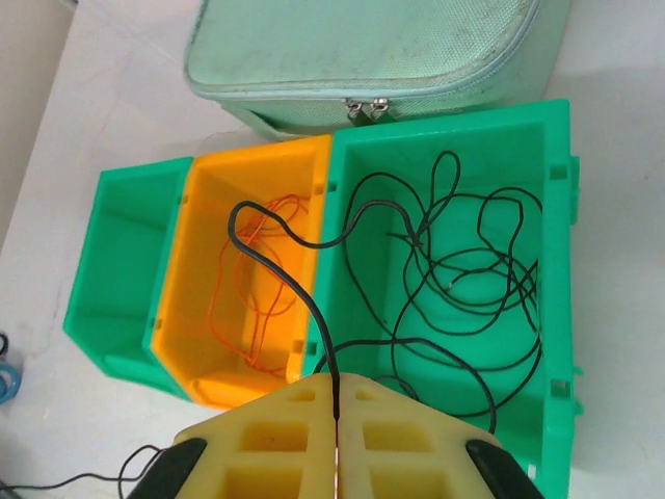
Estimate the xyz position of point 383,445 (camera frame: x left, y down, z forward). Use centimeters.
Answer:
(-0.9, 3.5, 7.2)

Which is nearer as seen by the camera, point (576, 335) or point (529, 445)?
point (529, 445)

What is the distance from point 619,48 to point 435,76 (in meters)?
0.135

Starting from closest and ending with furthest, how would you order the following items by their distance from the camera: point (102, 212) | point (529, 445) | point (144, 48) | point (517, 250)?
point (529, 445)
point (517, 250)
point (102, 212)
point (144, 48)

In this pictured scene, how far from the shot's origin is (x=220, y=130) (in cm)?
41.4

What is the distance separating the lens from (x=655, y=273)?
0.211 m

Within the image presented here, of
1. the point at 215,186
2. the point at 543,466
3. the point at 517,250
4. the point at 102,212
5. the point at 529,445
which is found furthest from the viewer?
the point at 102,212

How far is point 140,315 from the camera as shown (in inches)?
15.20

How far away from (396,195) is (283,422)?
0.226 metres

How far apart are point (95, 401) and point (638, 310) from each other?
0.469 meters

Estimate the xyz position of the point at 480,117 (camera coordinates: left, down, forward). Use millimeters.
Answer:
(-72, -63, 195)

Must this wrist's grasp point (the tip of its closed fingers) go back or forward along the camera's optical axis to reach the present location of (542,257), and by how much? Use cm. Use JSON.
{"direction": "forward", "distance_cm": 7.5}

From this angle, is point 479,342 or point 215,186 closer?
point 479,342

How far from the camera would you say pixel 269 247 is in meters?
0.335

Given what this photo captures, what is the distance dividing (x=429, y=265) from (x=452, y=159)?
71mm

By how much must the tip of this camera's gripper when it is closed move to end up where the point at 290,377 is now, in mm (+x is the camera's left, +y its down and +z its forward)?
(22, 34, 120)

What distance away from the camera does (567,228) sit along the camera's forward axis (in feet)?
0.547

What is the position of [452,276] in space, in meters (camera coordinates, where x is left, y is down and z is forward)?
(-0.077, 0.017, 0.259)

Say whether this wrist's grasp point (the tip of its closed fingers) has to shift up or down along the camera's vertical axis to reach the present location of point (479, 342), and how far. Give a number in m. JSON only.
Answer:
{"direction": "down", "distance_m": 0.022}

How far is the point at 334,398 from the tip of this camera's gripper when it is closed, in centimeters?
1.6

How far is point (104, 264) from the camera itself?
356mm

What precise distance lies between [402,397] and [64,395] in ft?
1.620

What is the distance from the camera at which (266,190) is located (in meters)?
0.319

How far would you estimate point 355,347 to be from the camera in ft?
0.791

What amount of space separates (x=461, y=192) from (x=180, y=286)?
20.0cm

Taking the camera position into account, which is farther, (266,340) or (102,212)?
(102,212)

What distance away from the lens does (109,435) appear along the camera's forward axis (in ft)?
1.290
